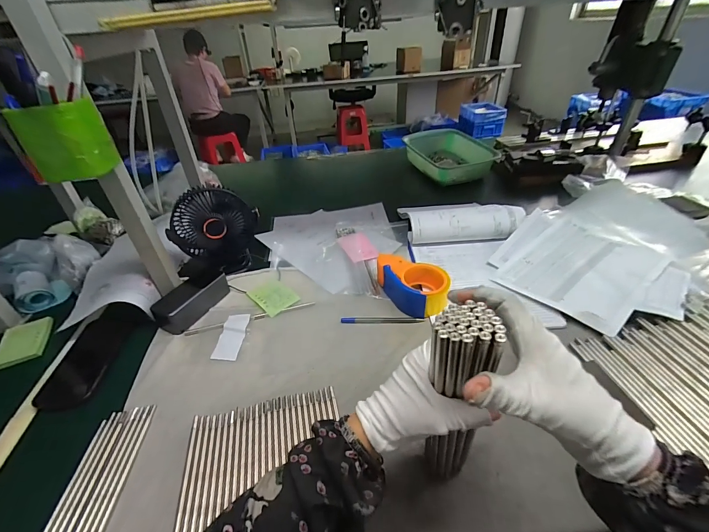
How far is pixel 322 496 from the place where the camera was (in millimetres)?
247

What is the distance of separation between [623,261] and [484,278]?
0.262 m

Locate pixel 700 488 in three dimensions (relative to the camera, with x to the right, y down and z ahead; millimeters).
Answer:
(199, 128, 189)

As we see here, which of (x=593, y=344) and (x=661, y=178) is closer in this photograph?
(x=593, y=344)

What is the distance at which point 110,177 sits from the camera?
1.563ft

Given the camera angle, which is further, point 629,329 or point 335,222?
point 335,222

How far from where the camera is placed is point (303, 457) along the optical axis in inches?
10.49

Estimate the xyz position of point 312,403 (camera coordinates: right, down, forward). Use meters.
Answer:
(-0.058, 0.189, 0.450)

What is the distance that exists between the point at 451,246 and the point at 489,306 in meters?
0.475

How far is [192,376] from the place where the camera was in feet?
1.616

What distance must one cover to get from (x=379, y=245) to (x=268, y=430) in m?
0.430

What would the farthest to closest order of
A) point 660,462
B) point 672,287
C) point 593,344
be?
1. point 672,287
2. point 593,344
3. point 660,462

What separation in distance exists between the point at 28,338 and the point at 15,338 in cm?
2.4

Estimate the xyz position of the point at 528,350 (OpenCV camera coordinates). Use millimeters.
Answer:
(124, 61, 234)

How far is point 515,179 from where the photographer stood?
104.0cm

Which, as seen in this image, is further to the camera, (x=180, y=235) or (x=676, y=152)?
(x=676, y=152)

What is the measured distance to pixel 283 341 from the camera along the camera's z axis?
0.544 metres

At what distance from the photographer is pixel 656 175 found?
1153mm

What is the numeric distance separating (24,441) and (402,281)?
1.916 ft

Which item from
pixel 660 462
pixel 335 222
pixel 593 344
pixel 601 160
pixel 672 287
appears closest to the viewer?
pixel 660 462

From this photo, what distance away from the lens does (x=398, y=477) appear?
37.7cm

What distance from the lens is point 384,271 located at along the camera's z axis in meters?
0.606

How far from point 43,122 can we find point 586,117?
4.601 ft
